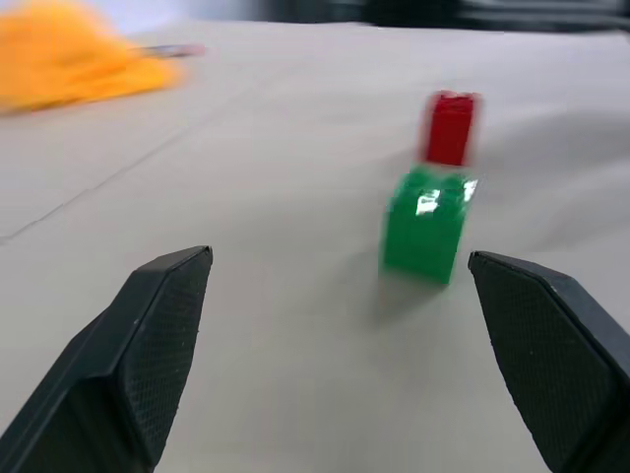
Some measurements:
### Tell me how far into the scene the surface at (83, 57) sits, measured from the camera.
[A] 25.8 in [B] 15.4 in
[B] 15.4 in

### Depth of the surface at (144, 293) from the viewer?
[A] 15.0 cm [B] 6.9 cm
[B] 6.9 cm

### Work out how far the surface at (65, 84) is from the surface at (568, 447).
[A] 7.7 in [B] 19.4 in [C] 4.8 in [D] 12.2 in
[B] 19.4 in

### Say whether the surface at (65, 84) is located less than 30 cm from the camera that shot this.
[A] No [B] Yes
[A] No

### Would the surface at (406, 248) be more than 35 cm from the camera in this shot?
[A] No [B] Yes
[A] No

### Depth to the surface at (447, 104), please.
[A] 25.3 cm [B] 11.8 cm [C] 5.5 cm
[A] 25.3 cm

